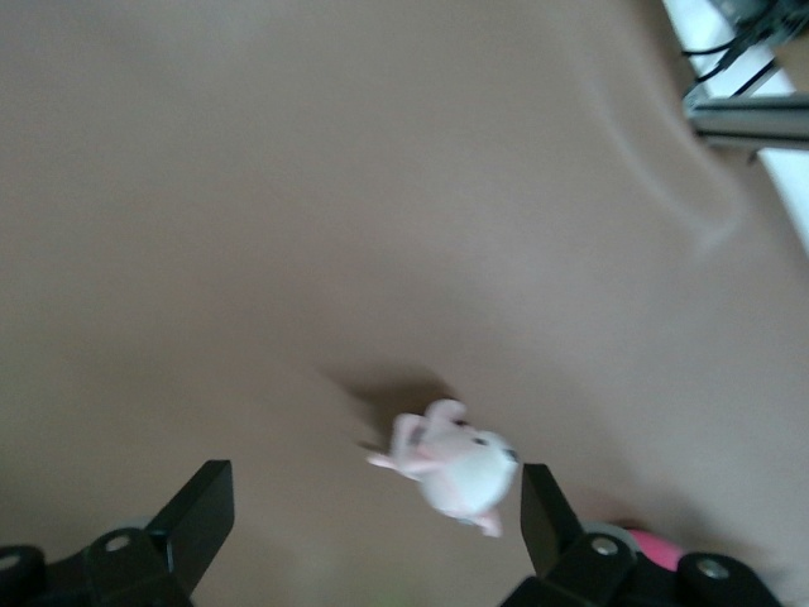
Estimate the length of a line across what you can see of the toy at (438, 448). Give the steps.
True size ≈ 17.1 cm
Endpoints: (396, 418), (504, 495)
Size in the image = √((504 − 396)² + (495 − 418)²) = 133 px
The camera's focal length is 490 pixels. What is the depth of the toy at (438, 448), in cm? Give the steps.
Depth = focal length × true size / size in the image = 490 × 17.1 / 133 = 63.0 cm
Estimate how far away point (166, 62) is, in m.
0.49
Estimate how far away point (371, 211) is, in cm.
57.1
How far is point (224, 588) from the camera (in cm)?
74.3
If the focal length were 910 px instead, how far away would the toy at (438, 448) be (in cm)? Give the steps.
Depth = focal length × true size / size in the image = 910 × 17.1 / 133 = 117.0 cm
